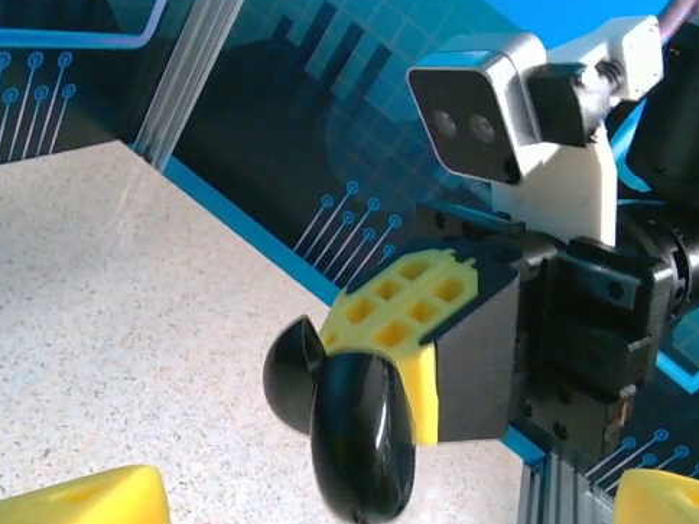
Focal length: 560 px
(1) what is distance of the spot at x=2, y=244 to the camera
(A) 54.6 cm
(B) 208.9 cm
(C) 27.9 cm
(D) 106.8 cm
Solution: A
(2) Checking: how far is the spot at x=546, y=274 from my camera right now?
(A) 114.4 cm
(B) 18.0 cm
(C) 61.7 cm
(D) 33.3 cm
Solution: B
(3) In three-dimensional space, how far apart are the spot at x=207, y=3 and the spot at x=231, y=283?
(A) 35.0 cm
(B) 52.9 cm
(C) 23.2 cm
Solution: A
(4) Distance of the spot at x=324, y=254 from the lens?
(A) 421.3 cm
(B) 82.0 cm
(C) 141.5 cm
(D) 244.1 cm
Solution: B
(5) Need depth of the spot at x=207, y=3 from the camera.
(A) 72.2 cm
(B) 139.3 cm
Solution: A
